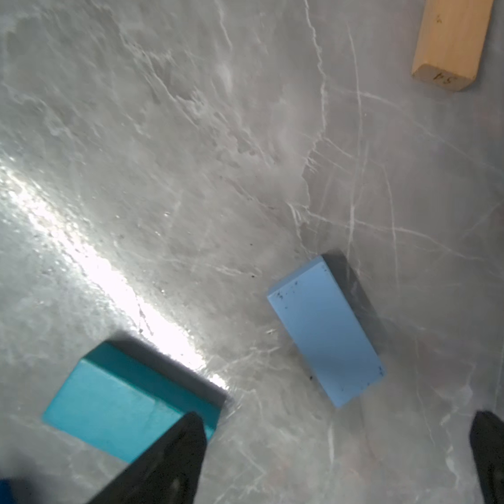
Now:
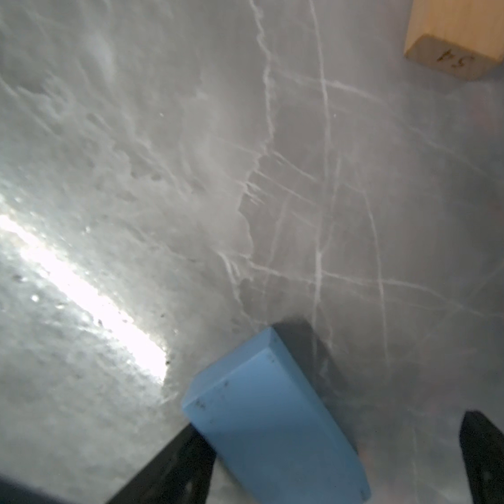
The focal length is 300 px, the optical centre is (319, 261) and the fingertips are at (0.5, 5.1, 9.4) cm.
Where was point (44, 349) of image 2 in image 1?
[178, 262]
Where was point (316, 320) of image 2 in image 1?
[350, 254]
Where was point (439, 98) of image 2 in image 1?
[435, 103]
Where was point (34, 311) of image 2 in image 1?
[174, 236]
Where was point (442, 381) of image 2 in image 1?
[437, 305]
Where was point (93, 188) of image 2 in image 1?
[215, 159]
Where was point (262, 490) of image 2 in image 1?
[315, 359]
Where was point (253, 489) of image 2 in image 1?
[309, 360]
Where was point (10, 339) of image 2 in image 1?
[159, 254]
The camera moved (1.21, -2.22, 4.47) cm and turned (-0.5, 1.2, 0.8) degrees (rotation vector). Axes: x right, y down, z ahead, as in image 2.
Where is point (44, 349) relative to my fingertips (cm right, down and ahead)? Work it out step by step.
Same point in image 1: (178, 262)
Lens distortion: small
With the camera's turn undone = (178, 262) rotated by (0.5, -1.2, -0.8) degrees = (170, 261)
Shift in x = 170 - 44 = 126 px
Pixels from centre = 170 - 319 = -149 px
Depth = (focal length * move right - pixels from centre * move ahead) / shift = (300 * 1.21 - (-149) * 4.47) / 126 = (363 - (-666.03)) / 126 = 1029.03 / 126 = 8.2 cm
Right of the camera ~ -7.6 cm
Down from the camera ~ 2.2 cm
Offset = (right, down, depth) - fingertips = (-7.6, 2.2, 8.2) - (0.5, 5.1, 9.4) = (-8.1, -2.9, -1.2) cm
Would the fingertips close on that exact spot? no
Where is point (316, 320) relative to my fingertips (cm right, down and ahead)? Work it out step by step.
Same point in image 1: (350, 254)
Lens distortion: small
With the camera's turn undone = (350, 254) rotated by (0.5, -1.2, -0.8) degrees = (344, 251)
Shift in y = 251 - 320 = -69 px
Pixels from centre = 251 - 261 = -10 px
Depth = (focal length * move down - pixels from centre * move ahead) / shift = (300 * (-2.22) - (-10) * 4.47) / (-69) = (-666 - (-44.7)) / (-69) = -621.3 / (-69) = 9.0 cm
Right of the camera ~ -0.1 cm
Down from the camera ~ 1.6 cm
Offset = (right, down, depth) - fingertips = (-0.1, 1.6, 9.0) - (0.5, 5.1, 9.4) = (-0.6, -3.5, -0.4) cm
Would the fingertips close on that exact spot? no
